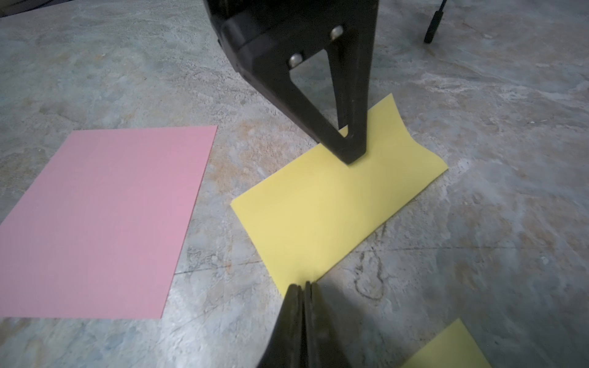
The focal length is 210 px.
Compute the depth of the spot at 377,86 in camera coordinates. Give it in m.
0.174

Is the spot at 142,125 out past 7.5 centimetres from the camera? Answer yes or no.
Yes

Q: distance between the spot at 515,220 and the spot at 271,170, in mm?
138

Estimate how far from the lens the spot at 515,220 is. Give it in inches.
4.3

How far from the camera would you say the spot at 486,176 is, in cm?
12.4

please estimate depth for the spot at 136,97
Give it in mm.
192

